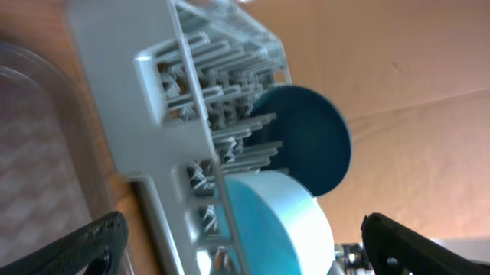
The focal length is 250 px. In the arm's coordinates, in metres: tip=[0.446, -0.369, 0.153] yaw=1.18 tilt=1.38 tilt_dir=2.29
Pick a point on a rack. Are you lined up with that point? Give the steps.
Rack: at (157, 44)
Where the gripper would land if lowered vertically: (5, 253)
Gap right in the image: about -0.010 m, ignoring height (the point only appears right of the landing spot because of the viewpoint)
Gap up in the image: about 0.145 m
Image right, in the arm's axes = (cos(yaw), sin(yaw)) = (cos(1.18), sin(1.18)) = (0.381, 0.925)
Image up, in the arm's axes = (-sin(yaw), cos(yaw)) = (-0.925, 0.381)
Move = gap right * image right + gap up * image up = -0.010 * (0.381, 0.925) + 0.145 * (-0.925, 0.381) = (-0.138, 0.046) m
New position = tip + move = (0.446, -0.369) + (-0.138, 0.046) = (0.308, -0.323) m
Length of the move = sqrt((-0.138)^2 + 0.046^2) = 0.145 m
Lined up (within 0.02 m)? 0.145 >= 0.02, so no
